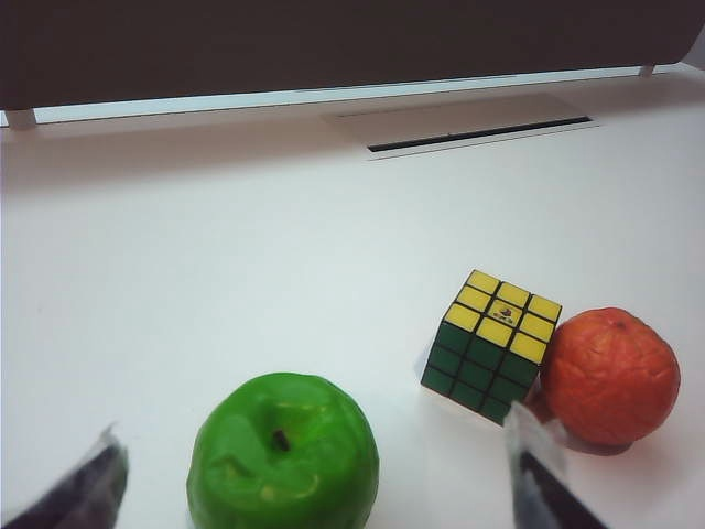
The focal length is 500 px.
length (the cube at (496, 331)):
78 millimeters
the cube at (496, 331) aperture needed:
56 millimeters
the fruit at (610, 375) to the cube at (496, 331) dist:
60 millimeters
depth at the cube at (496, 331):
275 millimeters
